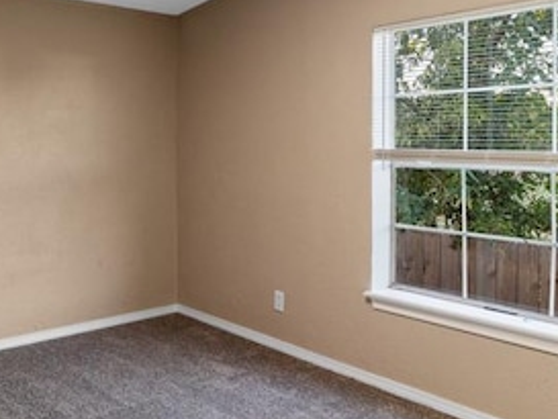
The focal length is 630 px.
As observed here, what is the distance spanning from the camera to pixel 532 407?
114 inches

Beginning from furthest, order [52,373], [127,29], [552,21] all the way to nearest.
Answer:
[127,29] → [52,373] → [552,21]

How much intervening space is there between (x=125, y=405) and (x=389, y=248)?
154 cm

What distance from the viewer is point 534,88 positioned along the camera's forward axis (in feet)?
9.35

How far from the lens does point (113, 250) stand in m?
4.14

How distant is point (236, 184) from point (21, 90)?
4.77 feet

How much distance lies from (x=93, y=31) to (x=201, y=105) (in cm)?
88

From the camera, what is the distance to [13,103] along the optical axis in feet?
11.6

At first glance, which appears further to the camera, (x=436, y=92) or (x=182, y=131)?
(x=182, y=131)

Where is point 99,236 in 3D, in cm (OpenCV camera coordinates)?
(-119, 17, 405)

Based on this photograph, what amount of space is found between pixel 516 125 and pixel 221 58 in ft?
6.21

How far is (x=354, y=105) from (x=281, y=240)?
0.94 meters

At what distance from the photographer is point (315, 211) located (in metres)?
3.60

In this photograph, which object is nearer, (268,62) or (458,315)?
(458,315)

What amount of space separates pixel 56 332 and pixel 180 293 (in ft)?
3.20

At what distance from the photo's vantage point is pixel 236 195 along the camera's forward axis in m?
4.05

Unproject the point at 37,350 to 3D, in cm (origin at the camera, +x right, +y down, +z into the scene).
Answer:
(-142, 82, 363)

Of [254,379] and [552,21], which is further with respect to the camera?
[254,379]

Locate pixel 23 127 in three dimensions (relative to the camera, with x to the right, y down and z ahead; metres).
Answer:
(-1.54, -0.49, 3.58)

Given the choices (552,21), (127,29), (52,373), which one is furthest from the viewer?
(127,29)

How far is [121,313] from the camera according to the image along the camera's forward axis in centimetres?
423

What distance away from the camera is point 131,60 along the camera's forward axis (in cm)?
411

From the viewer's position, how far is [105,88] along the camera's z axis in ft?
13.1
